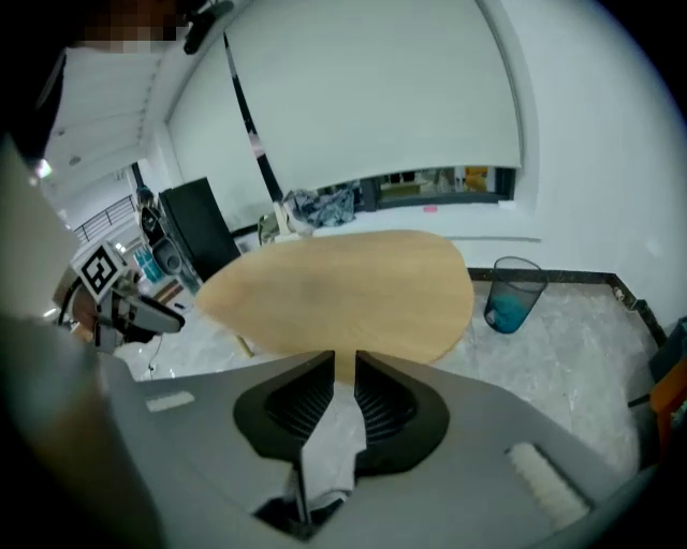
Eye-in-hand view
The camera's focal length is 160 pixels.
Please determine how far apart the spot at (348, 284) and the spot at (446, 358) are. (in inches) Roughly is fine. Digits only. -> 21
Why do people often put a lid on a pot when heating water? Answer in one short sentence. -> A lid keeps the heat in, so the water boils faster.
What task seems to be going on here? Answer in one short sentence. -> An empty gripper is facing a bare wooden table, perhaps before starting a task, but no clear task can be seen yet.
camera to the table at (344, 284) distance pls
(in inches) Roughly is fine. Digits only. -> 14
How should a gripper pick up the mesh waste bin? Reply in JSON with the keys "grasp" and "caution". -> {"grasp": "pinch the top rim with one finger inside and one outside", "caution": "keep it upright and squeeze gently so the mesh doesn't bend"}
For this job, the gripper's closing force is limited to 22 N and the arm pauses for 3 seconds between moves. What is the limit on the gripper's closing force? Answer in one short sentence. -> The closing force is limited to 22 N.
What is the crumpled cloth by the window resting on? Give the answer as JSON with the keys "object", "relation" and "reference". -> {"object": "crumpled cloth", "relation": "on", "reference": "window ledge"}
